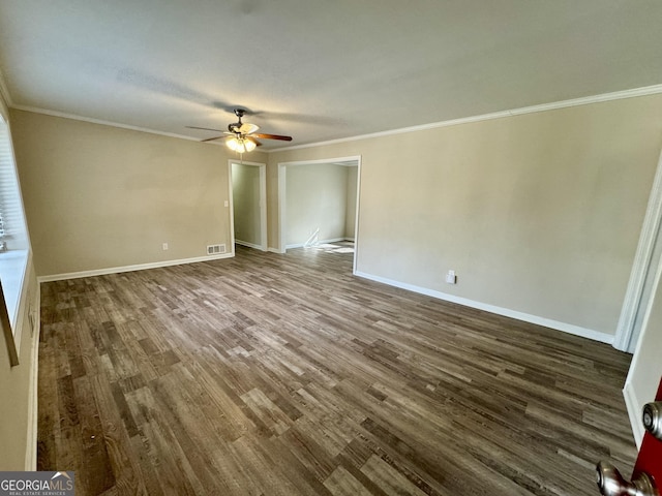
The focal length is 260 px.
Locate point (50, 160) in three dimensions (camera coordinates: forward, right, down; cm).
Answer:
(381, -406, -126)

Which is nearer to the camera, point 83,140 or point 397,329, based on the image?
point 397,329

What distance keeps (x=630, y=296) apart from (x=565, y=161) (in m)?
1.48

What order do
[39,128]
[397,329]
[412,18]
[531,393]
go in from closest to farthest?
1. [412,18]
2. [531,393]
3. [397,329]
4. [39,128]

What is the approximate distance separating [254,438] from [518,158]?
149 inches

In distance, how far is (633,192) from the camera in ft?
8.34

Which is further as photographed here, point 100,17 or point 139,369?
point 139,369

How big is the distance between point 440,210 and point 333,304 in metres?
2.02

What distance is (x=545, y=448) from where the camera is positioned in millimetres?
1570

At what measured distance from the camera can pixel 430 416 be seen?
69.9 inches

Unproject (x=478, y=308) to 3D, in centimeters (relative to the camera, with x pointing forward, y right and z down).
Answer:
(357, 200, 82)

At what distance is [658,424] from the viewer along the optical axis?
0.44 m

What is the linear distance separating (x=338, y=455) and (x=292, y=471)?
266mm

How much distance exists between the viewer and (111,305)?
3273 mm

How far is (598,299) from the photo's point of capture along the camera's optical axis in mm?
2789

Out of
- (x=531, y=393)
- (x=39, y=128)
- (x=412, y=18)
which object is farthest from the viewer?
(x=39, y=128)

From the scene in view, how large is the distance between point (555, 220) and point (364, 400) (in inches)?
113

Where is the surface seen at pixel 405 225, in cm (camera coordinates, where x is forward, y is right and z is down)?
(417, 119, -35)

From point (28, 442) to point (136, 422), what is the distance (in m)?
0.46

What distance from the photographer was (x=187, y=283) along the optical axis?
418 centimetres

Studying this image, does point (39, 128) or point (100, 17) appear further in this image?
point (39, 128)

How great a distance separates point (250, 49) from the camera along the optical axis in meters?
1.95

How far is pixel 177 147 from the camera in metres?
4.94
